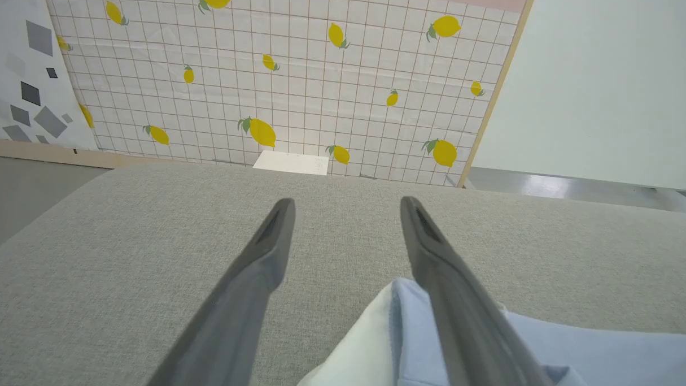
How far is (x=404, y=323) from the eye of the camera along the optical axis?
20.2 cm

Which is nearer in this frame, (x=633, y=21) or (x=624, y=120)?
(x=633, y=21)

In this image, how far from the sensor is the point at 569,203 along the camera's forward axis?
42.0 centimetres

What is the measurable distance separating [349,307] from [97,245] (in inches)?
9.44

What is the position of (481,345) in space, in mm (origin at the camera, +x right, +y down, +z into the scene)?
(29, 32, 57)

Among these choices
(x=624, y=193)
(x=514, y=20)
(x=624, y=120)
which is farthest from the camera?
(x=624, y=193)

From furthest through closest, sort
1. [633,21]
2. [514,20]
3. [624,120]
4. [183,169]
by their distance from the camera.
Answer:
[624,120] → [633,21] → [514,20] → [183,169]

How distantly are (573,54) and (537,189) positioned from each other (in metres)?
0.543

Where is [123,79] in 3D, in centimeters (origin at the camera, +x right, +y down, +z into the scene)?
(-65.1, -33.8, 77.0)

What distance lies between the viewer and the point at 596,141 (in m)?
1.033

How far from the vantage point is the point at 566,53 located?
2.829ft

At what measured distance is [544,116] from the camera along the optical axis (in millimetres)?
982

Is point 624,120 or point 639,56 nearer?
point 639,56

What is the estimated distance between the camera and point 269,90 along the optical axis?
79.0cm

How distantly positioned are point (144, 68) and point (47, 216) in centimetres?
66.1

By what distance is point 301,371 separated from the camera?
17.5 cm

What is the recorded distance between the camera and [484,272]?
26.2 cm

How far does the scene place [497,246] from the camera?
0.296 metres

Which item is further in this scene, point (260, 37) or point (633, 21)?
point (633, 21)

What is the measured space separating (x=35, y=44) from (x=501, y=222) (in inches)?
48.23

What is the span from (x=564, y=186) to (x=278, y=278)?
4.818 feet

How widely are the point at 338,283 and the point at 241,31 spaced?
736 millimetres

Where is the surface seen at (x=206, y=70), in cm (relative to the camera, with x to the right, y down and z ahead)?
(-39.0, -35.1, 75.8)
